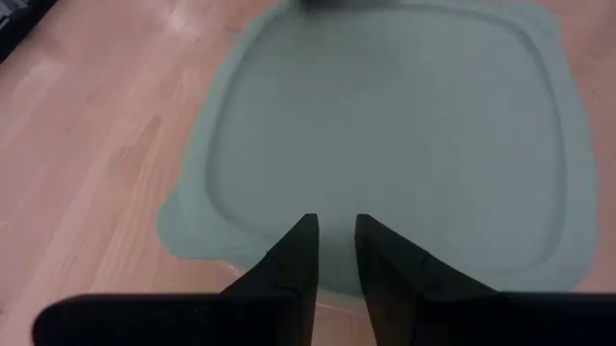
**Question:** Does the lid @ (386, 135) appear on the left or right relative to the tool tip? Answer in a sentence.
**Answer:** To center on the lid @ (386, 135), the arm must translate right.

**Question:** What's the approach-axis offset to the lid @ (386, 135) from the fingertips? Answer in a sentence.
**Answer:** Counting only the direction the gripper points, the lid @ (386, 135) is ahead of the jaw tips by 3.9 centimetres.

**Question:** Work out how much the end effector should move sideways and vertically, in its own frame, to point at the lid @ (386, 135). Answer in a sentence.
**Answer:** To line the gripper up with the lid @ (386, 135) in its own frame, it should move 2.3 centimetres to the right and 2.5 centimetres up.

